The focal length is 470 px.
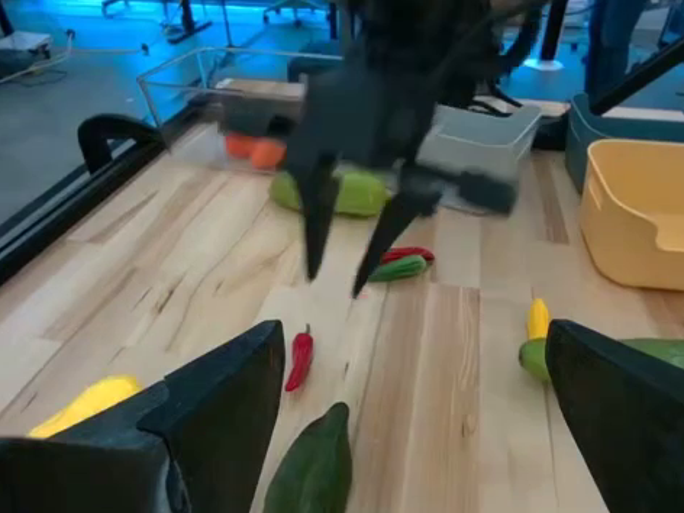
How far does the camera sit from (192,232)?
0.474 metres

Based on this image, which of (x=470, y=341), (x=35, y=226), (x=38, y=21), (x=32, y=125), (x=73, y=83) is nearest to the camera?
(x=470, y=341)

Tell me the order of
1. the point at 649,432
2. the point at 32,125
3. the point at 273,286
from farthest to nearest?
the point at 32,125
the point at 273,286
the point at 649,432

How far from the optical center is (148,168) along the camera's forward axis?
58.3cm

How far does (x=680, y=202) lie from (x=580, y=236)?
0.115m

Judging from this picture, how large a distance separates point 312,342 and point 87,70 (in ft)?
13.376

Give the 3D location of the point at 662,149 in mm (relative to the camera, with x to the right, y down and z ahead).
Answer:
(310, -103, 432)

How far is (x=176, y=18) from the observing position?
4478 millimetres

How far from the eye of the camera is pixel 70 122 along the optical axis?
289.8cm

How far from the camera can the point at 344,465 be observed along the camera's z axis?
0.261m

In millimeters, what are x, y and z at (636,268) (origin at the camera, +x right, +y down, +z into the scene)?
(244, 10, 372)

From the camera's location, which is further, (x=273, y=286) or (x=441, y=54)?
(x=273, y=286)

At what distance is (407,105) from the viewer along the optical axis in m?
0.212

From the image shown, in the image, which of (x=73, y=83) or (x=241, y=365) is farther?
(x=73, y=83)

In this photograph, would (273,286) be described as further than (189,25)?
No

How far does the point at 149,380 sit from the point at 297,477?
0.143 metres

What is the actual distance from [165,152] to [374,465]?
488 millimetres

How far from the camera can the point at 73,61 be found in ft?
12.509

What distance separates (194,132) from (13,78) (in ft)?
12.314

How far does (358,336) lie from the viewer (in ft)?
1.173

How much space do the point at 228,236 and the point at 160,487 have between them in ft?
1.375

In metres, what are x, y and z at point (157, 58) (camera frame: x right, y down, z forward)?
(-1.455, -1.564, 3.815)

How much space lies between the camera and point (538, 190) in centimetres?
52.5
